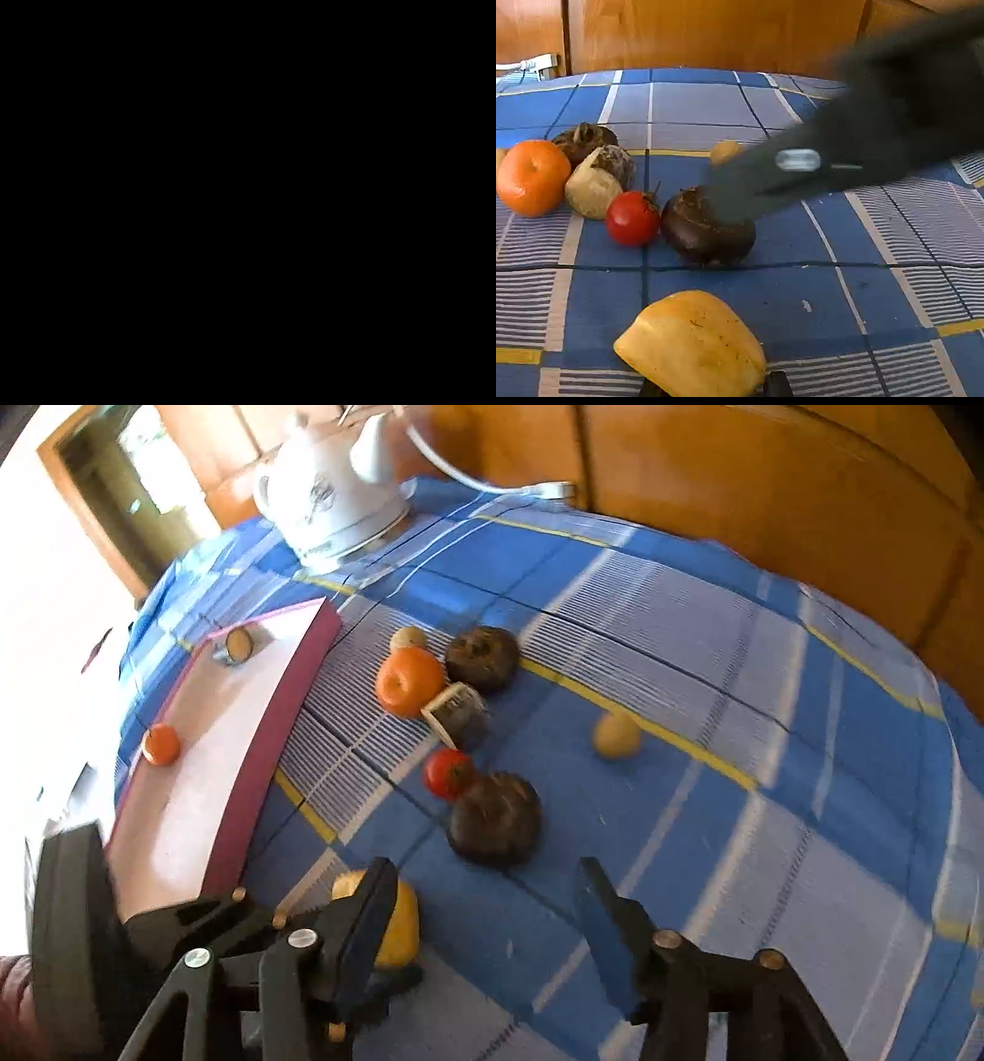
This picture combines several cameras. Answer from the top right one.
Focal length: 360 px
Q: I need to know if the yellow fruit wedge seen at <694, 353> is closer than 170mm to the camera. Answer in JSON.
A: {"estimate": true}
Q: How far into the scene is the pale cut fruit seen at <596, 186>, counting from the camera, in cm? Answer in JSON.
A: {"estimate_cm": 16.4}
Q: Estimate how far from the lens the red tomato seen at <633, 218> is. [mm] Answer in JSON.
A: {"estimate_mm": 154}
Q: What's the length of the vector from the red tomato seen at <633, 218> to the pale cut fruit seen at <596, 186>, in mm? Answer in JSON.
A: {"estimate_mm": 29}
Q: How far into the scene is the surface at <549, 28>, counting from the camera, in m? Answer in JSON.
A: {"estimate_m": 0.366}
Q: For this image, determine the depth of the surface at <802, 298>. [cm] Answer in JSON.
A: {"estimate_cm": 15.5}
